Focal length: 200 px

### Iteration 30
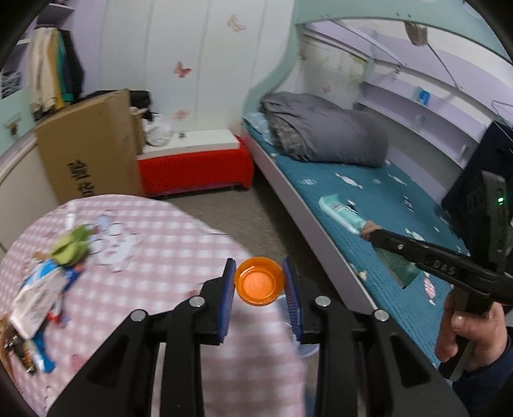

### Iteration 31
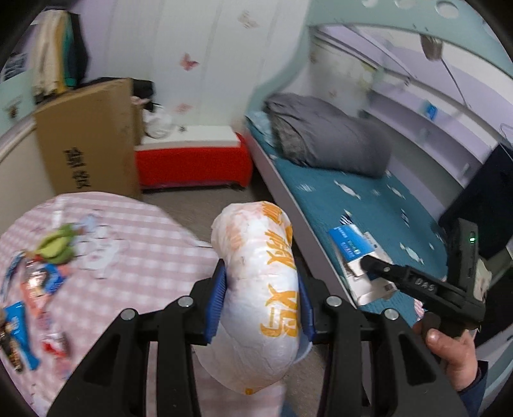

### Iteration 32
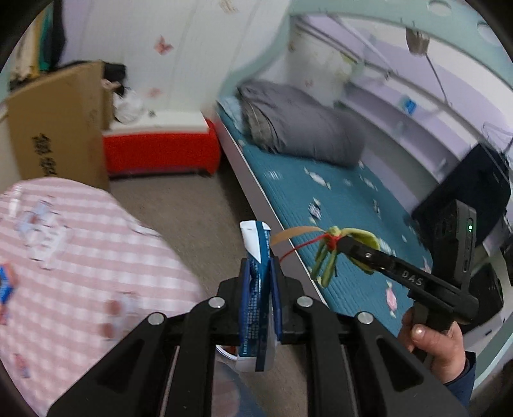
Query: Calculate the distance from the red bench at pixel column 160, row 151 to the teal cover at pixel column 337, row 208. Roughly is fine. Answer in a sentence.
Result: A straight line from the red bench at pixel column 160, row 151 to the teal cover at pixel column 337, row 208 would be 1058 millimeters long.
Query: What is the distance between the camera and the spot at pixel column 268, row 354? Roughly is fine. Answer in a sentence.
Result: The camera's distance to the spot at pixel column 268, row 354 comes out to 91 millimeters.
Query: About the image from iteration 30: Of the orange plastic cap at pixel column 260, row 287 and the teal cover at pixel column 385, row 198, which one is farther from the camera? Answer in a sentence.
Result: Given the teal cover at pixel column 385, row 198 and the orange plastic cap at pixel column 260, row 287, the farther one from the lens is the teal cover.
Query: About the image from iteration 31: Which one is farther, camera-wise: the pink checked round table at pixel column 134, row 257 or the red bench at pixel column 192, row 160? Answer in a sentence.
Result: Of the pink checked round table at pixel column 134, row 257 and the red bench at pixel column 192, row 160, the more remote from the camera is the red bench.
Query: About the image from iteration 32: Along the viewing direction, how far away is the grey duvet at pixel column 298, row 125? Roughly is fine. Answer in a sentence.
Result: The grey duvet at pixel column 298, row 125 lies at roughly 972 millimeters from the camera.
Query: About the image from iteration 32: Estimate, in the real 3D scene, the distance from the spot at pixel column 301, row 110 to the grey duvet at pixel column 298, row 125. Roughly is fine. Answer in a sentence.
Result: The distance from the spot at pixel column 301, row 110 to the grey duvet at pixel column 298, row 125 is 140 millimeters.
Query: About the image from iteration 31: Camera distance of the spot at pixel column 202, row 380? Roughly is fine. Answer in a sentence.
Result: The camera sees the spot at pixel column 202, row 380 at a depth of 131 millimeters.
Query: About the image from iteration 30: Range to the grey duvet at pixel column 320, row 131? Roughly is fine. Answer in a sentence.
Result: The grey duvet at pixel column 320, row 131 is at a depth of 994 millimeters.
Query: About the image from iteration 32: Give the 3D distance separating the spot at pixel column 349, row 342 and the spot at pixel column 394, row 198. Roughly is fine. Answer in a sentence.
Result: The real-world distance between the spot at pixel column 349, row 342 and the spot at pixel column 394, row 198 is approximately 1640 millimeters.
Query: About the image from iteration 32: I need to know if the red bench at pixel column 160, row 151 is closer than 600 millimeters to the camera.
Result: No
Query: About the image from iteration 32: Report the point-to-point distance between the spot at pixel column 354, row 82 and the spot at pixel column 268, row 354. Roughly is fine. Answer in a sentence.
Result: The distance of the spot at pixel column 354, row 82 from the spot at pixel column 268, row 354 is about 2088 millimeters.
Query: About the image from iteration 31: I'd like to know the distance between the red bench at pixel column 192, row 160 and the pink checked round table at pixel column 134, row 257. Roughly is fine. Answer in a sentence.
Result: Taking depth into account, the red bench at pixel column 192, row 160 and the pink checked round table at pixel column 134, row 257 are 1071 millimeters apart.
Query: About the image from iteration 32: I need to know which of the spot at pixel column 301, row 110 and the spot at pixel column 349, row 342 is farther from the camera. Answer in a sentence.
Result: Of the spot at pixel column 301, row 110 and the spot at pixel column 349, row 342, the camera is farther from the spot at pixel column 301, row 110.
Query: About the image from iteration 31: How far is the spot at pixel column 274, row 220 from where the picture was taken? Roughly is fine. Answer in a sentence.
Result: The estimated depth of the spot at pixel column 274, row 220 from the camera is 129 millimeters.
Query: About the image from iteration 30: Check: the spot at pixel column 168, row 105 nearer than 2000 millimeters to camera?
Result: Yes
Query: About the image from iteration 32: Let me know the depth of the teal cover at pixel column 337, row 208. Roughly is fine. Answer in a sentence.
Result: The depth of the teal cover at pixel column 337, row 208 is 891 millimeters.
